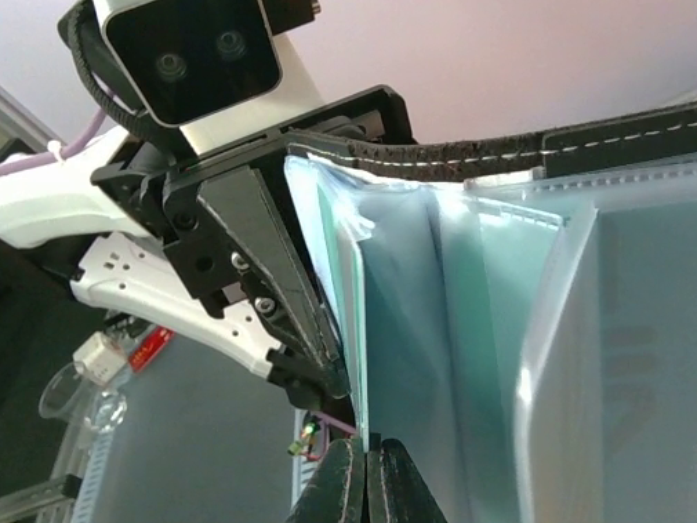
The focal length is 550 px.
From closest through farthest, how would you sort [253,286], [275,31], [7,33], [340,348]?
[340,348] → [275,31] → [253,286] → [7,33]

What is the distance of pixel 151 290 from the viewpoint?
0.489 meters

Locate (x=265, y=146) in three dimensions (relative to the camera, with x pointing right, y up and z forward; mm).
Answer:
(-28, 39, 188)

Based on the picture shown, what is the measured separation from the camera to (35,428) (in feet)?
8.635

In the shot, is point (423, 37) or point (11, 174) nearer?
point (11, 174)

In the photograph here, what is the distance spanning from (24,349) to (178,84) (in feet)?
11.976

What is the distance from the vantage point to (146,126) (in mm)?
267

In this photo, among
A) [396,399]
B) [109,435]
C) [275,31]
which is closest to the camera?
[396,399]

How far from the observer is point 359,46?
64.0 centimetres

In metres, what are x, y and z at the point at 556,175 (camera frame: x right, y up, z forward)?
(0.032, 0.013, 0.083)

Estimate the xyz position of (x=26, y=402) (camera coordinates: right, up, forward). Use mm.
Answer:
(-1677, -735, 2834)

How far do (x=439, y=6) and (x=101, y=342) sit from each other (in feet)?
2.359

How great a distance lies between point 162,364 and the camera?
0.861 m

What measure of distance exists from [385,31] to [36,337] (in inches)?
131.24

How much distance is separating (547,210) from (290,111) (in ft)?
0.464

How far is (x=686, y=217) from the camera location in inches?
3.27

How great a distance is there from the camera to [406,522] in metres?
0.062

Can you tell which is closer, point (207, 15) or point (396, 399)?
point (396, 399)

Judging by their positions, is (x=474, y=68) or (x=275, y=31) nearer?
(x=275, y=31)

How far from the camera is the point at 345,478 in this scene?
0.245 ft

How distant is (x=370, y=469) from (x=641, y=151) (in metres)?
0.064

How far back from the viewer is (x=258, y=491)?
1.995ft

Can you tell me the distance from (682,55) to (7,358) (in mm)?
3729
